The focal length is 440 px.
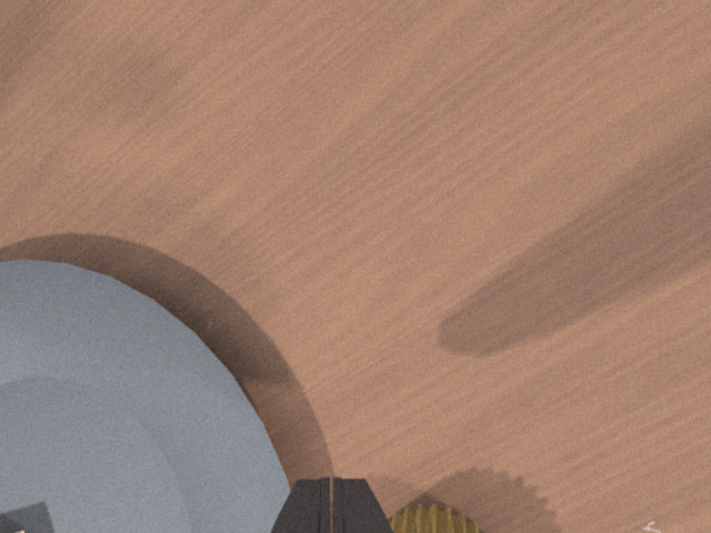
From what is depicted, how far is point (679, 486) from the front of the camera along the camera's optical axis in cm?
13.8

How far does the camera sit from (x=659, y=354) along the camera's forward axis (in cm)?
13.9

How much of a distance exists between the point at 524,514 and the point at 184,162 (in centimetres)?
17.1

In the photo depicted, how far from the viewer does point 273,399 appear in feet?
0.528

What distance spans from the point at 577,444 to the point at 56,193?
0.215 meters

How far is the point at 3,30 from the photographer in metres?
0.181

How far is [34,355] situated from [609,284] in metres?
0.211

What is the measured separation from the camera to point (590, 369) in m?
0.142

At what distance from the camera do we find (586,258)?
0.142 metres

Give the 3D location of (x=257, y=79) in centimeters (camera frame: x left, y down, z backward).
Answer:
(3.6, -6.9, -16.1)

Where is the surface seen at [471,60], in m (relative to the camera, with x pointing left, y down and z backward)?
(-0.038, -0.068, -0.147)

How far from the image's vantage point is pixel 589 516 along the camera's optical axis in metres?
0.143

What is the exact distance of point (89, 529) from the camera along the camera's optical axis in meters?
0.171

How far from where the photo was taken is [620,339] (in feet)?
0.462

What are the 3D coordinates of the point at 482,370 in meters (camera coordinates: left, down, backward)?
(-0.041, 0.034, -0.148)

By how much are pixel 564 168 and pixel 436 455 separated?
103 millimetres
